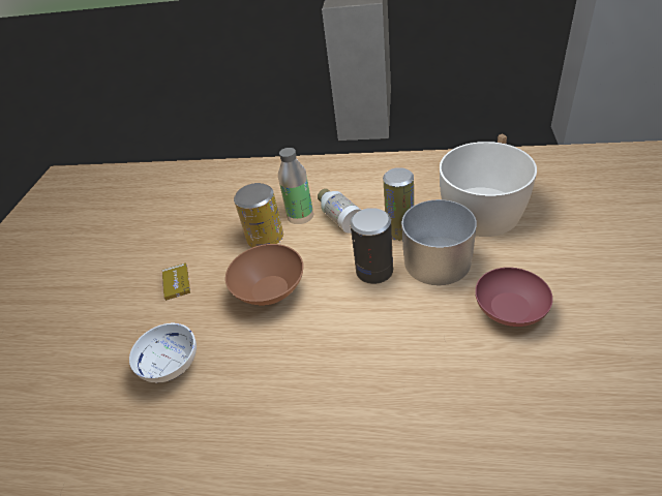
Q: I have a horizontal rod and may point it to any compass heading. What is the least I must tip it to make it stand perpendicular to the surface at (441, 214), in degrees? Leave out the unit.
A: 1
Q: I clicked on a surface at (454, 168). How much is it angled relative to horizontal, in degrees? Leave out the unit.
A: 84
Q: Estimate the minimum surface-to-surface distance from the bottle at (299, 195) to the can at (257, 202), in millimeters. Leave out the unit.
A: 25
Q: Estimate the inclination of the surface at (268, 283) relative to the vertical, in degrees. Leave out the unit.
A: 90
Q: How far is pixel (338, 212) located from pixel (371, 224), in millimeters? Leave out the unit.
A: 165
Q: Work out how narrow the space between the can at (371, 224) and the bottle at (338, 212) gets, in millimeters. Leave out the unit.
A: 79
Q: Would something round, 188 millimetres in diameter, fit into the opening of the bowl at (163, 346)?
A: no
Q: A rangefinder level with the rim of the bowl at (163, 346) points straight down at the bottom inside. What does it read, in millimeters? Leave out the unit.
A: 35
